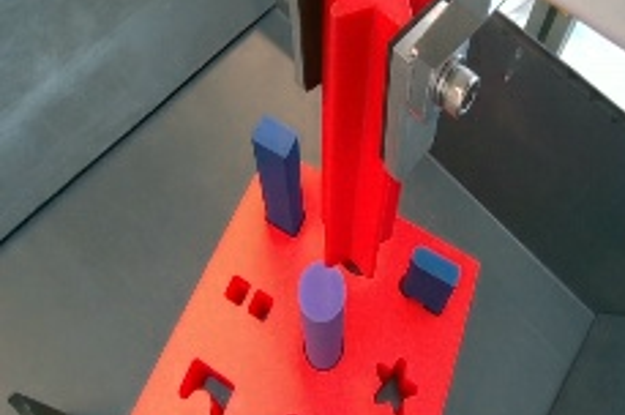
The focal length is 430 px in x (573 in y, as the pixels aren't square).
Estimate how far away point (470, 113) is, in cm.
45.3
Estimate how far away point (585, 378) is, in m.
0.397
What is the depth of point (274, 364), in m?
0.364
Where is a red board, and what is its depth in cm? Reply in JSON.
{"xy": [241, 326], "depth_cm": 37.6}
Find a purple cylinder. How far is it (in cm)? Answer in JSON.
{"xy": [320, 288], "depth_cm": 28.6}
